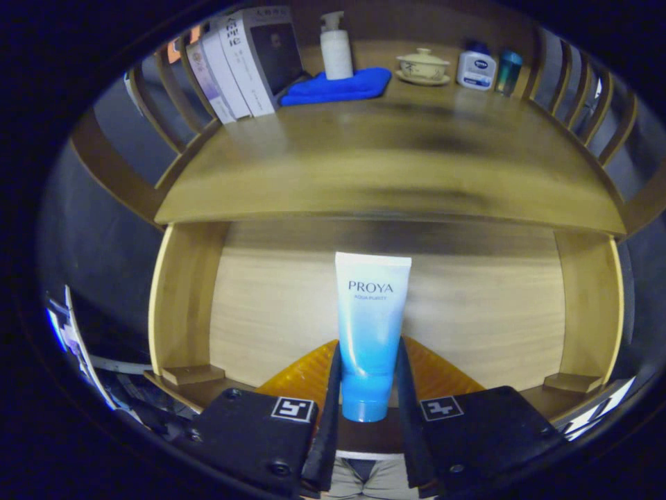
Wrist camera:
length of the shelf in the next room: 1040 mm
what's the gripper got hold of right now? a proya squeeze tube
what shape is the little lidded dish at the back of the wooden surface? it's a round bowl with a domed lid and a small knob on top.
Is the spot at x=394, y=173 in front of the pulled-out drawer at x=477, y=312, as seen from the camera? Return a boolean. true
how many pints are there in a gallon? 8 pints
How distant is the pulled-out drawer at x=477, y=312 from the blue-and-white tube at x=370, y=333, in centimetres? roughly 16.2 centimeters
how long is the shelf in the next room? the shelf in the next room is 1040 mm long.
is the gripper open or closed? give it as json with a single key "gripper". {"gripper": "closed"}
